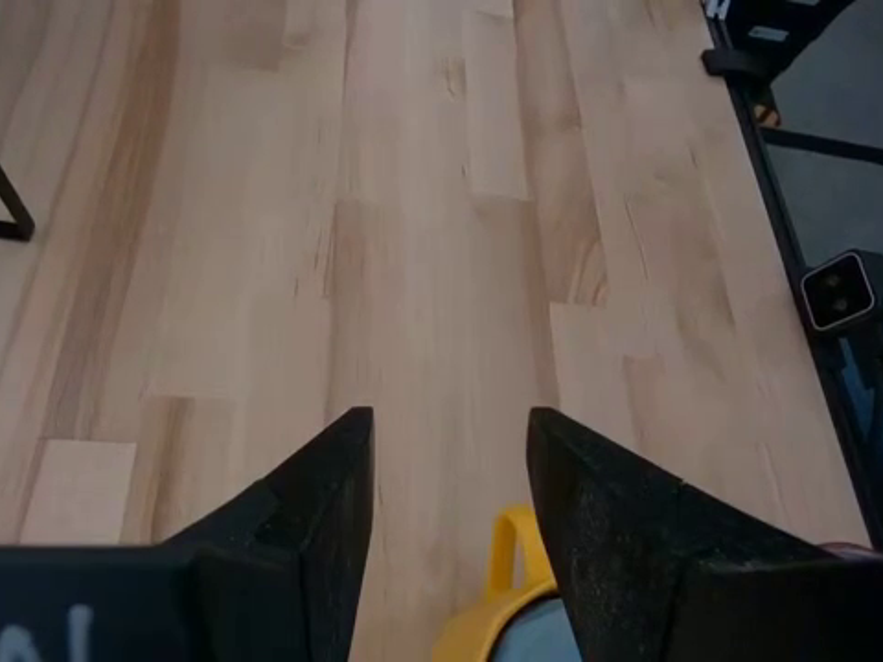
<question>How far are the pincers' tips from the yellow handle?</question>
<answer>6 in.</answer>
